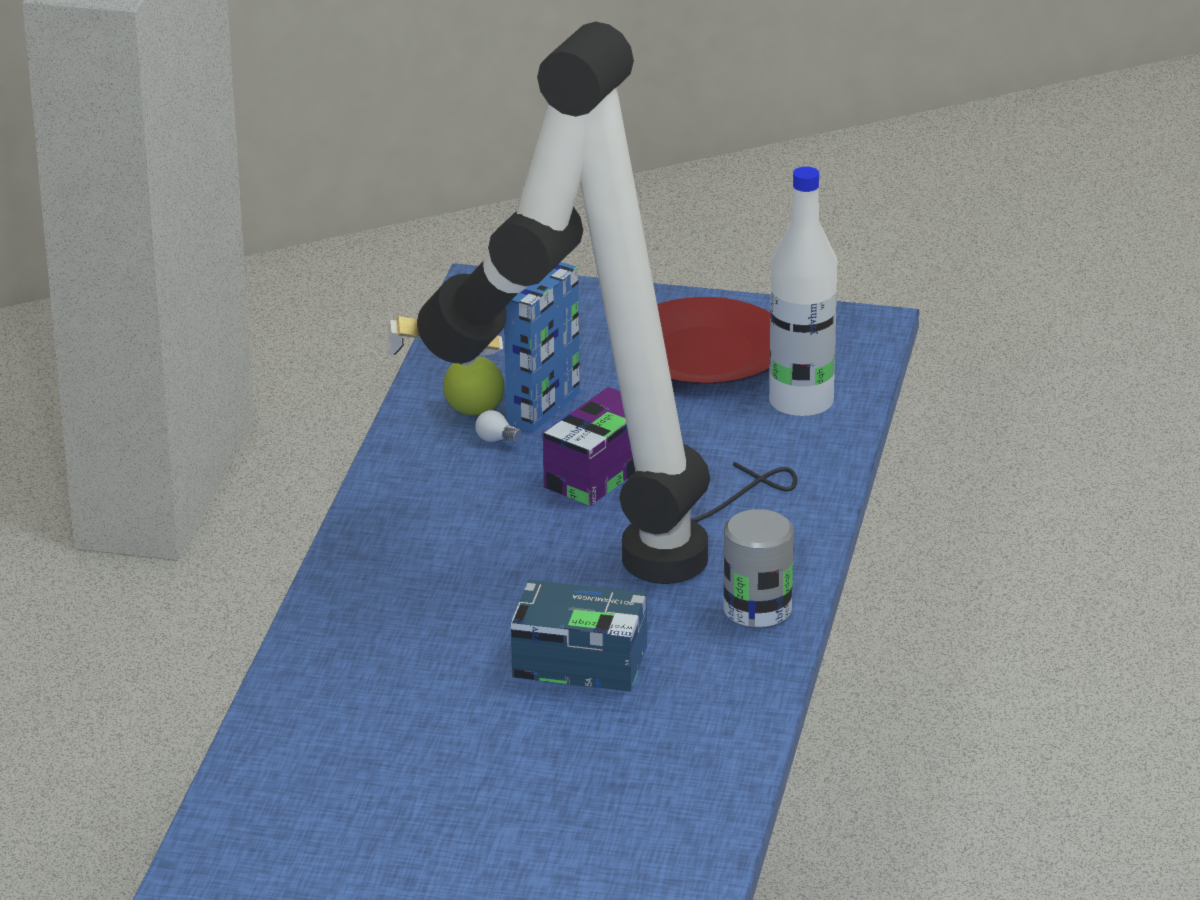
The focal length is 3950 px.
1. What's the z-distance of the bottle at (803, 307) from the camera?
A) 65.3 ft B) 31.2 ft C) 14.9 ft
C
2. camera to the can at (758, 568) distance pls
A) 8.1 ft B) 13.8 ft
B
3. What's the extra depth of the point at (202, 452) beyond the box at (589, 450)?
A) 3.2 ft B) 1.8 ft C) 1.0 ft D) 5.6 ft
D
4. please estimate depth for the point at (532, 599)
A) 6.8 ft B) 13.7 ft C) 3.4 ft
B
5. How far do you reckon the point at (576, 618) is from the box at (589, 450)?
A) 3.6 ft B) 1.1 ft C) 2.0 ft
B
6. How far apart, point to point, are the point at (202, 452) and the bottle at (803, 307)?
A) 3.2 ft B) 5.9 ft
B
